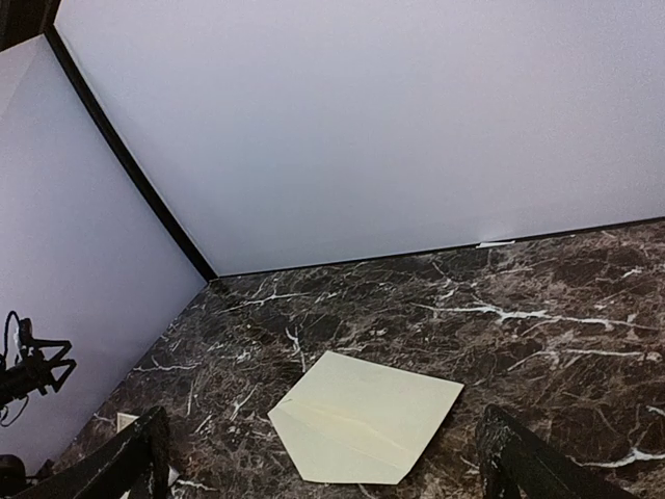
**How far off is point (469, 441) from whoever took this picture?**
0.286 m.

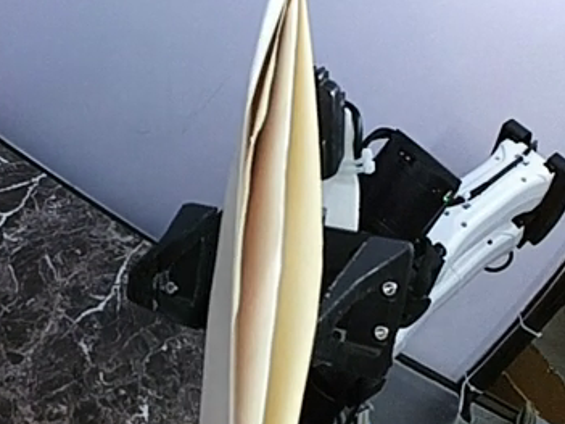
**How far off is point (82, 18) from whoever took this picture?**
0.715 m.

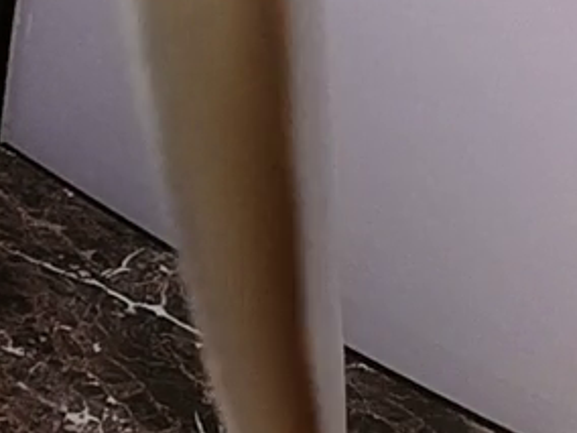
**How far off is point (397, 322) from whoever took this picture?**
0.674 m.

